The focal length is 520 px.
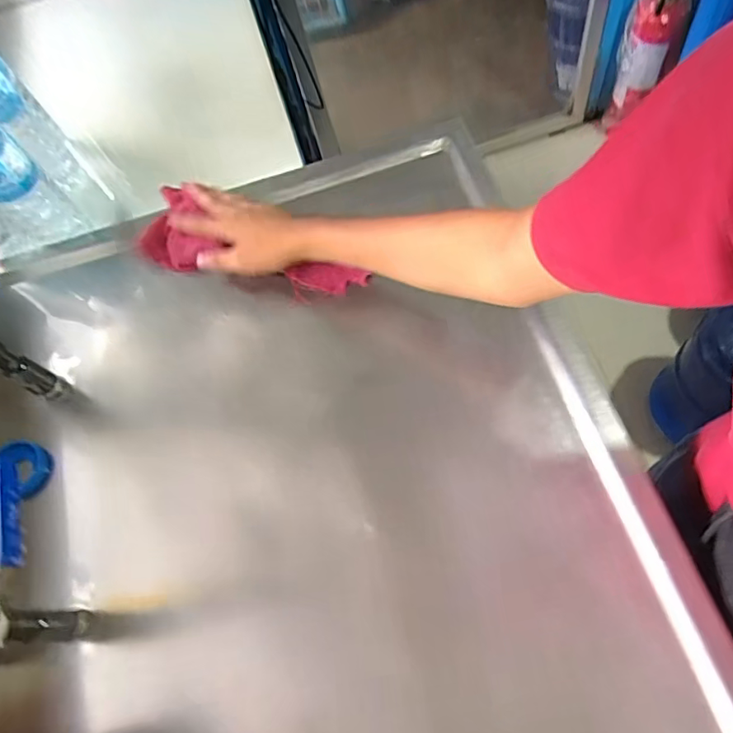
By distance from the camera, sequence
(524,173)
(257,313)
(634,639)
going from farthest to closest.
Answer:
(524,173) > (257,313) > (634,639)

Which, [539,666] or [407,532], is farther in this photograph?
[407,532]

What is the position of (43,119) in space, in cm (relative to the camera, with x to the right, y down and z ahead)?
(-38.7, -29.6, 74.7)

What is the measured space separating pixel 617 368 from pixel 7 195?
128.1cm

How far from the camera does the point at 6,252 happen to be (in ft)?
2.22

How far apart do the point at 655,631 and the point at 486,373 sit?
0.928 ft

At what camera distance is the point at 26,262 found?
0.69 meters

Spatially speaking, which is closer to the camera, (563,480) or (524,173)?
(563,480)

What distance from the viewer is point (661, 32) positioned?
54.71 inches

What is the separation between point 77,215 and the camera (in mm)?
705

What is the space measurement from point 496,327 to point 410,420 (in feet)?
0.46

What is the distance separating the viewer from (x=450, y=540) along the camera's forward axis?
45.7 cm

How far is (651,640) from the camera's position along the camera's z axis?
0.38m

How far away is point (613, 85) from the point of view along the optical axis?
1622 mm

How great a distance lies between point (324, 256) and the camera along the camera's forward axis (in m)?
0.55

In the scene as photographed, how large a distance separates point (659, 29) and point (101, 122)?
4.439 ft

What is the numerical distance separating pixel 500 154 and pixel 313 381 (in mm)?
1421

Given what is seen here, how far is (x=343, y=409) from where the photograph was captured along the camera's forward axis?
0.53 metres

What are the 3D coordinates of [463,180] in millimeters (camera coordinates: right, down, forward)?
(123, -218, 642)

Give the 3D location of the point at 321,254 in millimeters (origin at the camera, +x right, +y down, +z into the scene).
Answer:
(-39, -108, 551)

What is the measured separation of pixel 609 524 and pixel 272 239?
1.400 feet

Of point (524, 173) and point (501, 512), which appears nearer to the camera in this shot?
point (501, 512)

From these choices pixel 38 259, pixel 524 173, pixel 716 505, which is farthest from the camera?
pixel 524 173
